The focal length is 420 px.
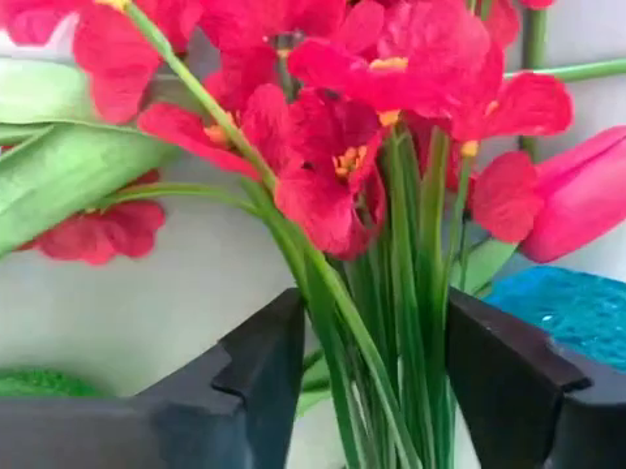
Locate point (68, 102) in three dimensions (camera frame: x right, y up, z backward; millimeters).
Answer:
(-50, 27, -89)

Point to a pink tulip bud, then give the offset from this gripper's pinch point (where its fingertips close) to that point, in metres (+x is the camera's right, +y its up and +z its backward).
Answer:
[592, 183], offset (0.060, 0.034, 0.001)

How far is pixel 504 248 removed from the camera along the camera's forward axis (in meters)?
0.117

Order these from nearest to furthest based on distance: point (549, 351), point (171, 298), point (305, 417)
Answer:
point (549, 351) < point (171, 298) < point (305, 417)

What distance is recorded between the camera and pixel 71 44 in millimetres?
87

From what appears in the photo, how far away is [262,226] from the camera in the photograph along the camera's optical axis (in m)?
0.118

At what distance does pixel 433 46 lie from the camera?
0.078 m

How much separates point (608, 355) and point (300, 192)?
90 mm

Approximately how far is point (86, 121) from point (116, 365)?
7.1 cm

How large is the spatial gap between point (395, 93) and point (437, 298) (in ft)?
0.150

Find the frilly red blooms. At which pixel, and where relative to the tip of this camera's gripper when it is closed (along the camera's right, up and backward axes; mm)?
(338, 117), offset (-9, 43, 26)

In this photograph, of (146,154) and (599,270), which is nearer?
(146,154)

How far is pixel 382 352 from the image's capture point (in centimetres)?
9.7

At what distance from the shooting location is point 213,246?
116mm

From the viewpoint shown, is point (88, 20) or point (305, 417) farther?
point (305, 417)

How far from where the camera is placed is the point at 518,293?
0.132 m

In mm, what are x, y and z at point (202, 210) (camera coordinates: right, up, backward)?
(-29, 6, -111)

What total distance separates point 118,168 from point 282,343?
2.10 inches

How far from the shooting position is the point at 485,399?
7.6cm
